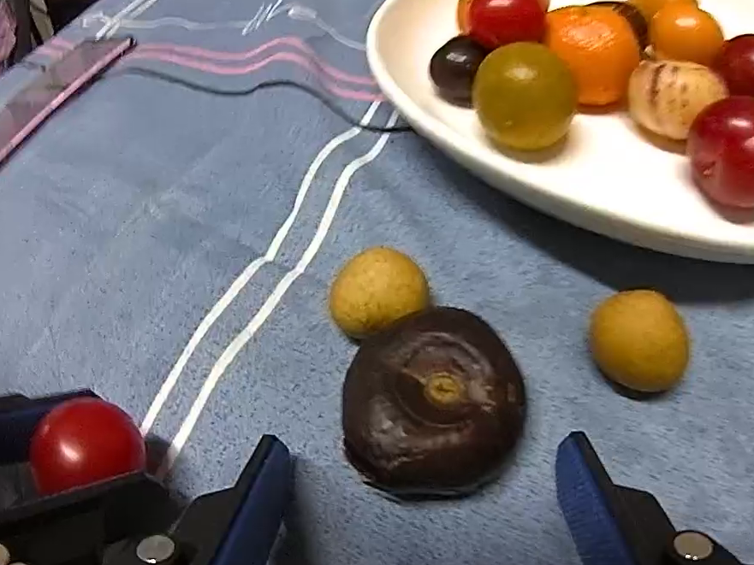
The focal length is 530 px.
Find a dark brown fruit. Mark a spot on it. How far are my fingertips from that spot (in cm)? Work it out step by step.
Where the fingertips would meet: at (431, 455), depth ≈ 12.9 cm
Dark brown fruit: at (436, 386), depth ≈ 11.9 cm
Forward = object depth - fingertip depth = 11.9 - 12.9 = -1.0 cm
Right of the fingertips ≈ 0.1 cm
Down from the fingertips ≈ -1.9 cm
Distance = √(forward² + right² + down²) = √((-1.0)² + 0.1² + (-1.9)²) = 2.1 cm
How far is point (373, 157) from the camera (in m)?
0.20
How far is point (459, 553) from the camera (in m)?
0.11
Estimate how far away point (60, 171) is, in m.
0.22
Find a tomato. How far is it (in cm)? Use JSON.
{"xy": [84, 440], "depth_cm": 10.1}
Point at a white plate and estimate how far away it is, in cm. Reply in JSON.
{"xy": [612, 182], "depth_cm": 17.5}
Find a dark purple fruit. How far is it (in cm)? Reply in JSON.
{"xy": [455, 62], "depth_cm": 18.8}
